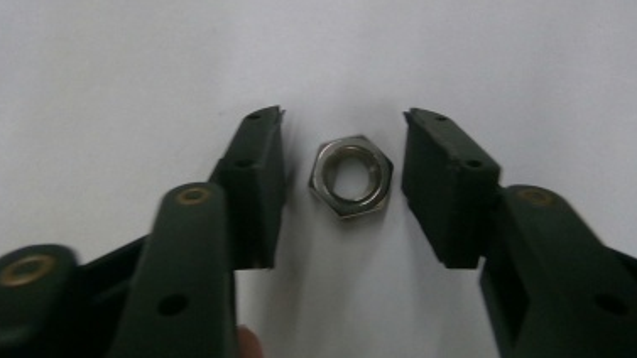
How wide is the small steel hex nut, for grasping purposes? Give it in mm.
22
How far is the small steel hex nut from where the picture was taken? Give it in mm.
98
